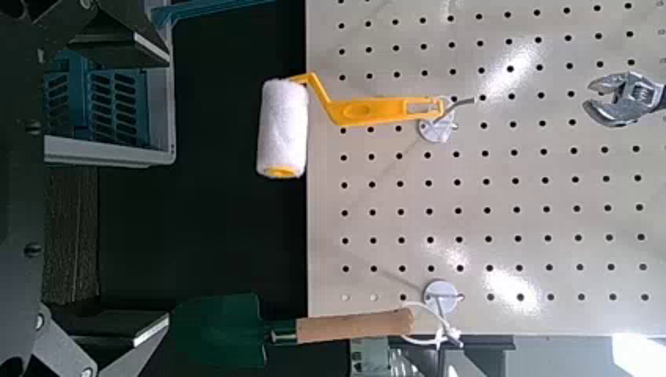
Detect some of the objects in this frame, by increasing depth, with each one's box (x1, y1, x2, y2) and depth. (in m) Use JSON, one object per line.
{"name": "yellow paint roller", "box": [258, 72, 446, 179], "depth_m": 0.279}
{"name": "blue plastic basket", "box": [44, 50, 151, 148], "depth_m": 0.295}
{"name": "white pegboard", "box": [306, 0, 666, 335], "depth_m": 0.335}

